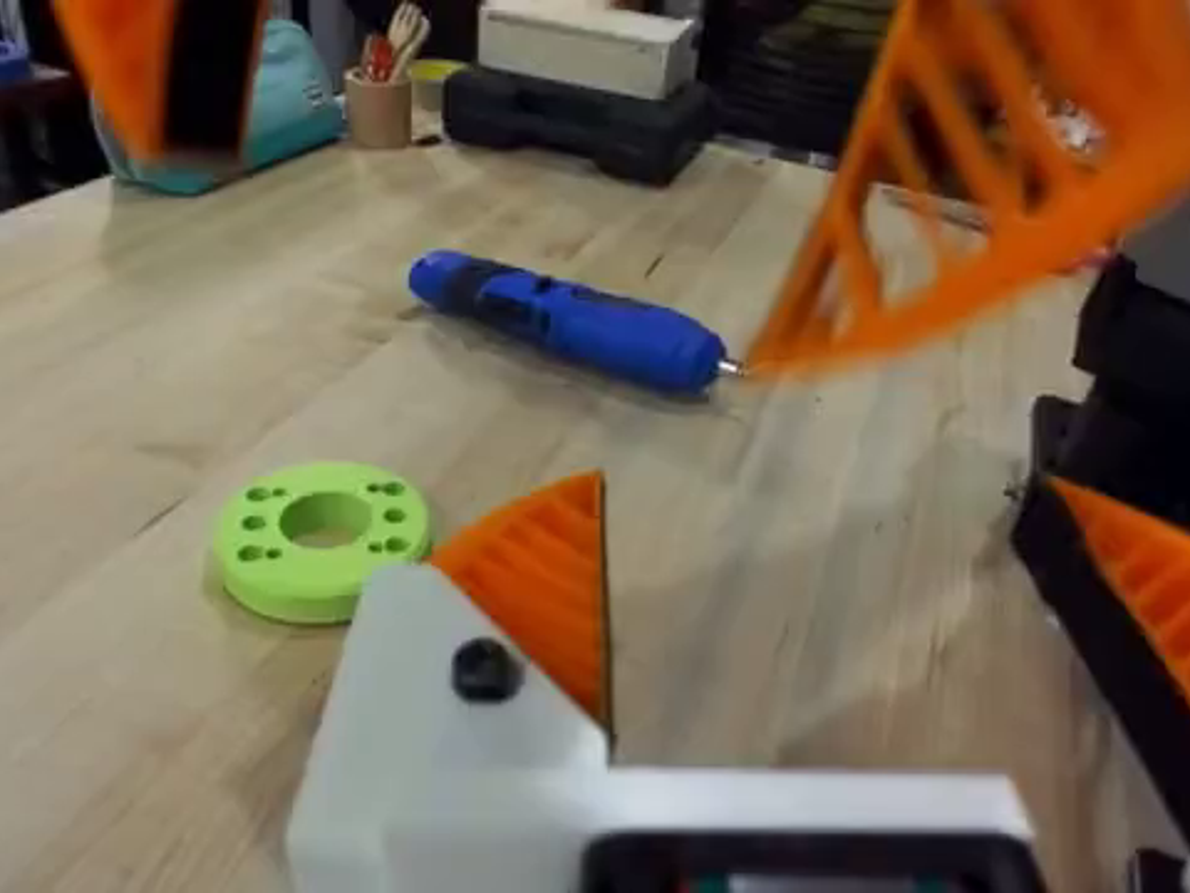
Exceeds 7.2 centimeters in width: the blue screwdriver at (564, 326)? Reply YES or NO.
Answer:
NO
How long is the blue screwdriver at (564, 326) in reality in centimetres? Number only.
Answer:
21.6
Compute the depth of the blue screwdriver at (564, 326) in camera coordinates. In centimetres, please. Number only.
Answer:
53.7
